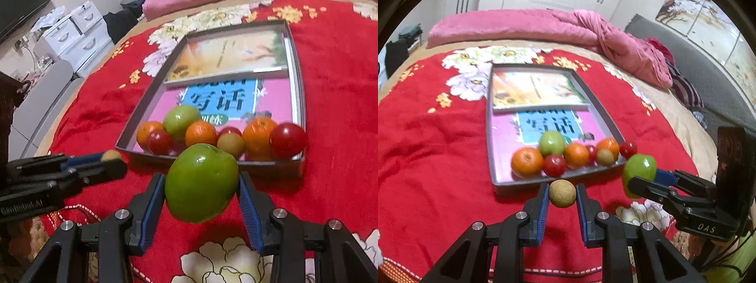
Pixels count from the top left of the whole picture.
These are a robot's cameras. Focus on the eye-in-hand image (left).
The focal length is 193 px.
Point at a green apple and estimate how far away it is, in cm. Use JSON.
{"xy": [201, 184], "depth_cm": 9.7}
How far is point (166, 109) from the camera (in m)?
0.293
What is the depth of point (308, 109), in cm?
19.7
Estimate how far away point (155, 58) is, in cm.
42.0
